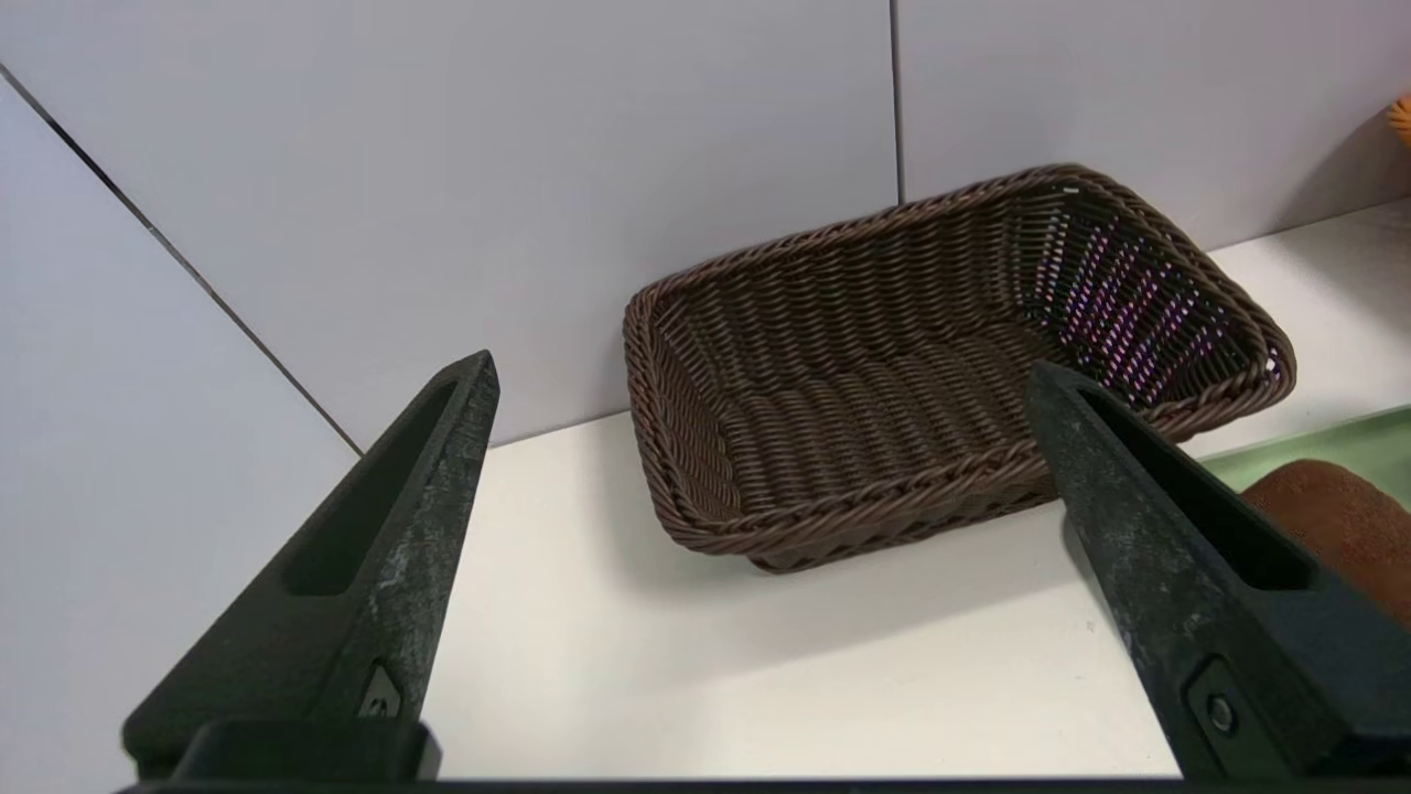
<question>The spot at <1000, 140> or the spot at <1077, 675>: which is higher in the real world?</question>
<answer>the spot at <1000, 140></answer>
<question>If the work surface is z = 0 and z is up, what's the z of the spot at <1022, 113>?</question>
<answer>144 millimetres</answer>
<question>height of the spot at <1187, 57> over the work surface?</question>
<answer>148 millimetres</answer>
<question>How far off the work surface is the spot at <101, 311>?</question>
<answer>222 millimetres</answer>
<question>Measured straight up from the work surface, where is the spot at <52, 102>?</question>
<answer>295 millimetres</answer>
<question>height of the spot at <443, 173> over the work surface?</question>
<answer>208 millimetres</answer>
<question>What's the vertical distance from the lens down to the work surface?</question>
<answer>363 millimetres</answer>
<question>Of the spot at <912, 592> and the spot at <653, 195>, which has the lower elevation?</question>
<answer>the spot at <912, 592></answer>
